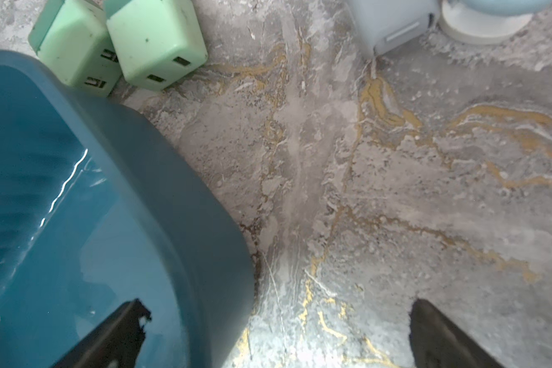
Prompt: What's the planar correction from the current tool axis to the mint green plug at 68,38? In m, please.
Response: 0.117 left, then 0.074 up

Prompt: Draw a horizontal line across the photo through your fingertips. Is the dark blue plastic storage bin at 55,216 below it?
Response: no

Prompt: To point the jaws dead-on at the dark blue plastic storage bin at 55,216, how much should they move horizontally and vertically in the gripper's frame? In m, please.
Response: 0.153 left, then 0.030 down

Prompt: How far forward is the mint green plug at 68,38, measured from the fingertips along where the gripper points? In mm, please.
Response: 101

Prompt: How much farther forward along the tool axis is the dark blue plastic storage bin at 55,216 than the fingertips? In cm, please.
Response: 9.0

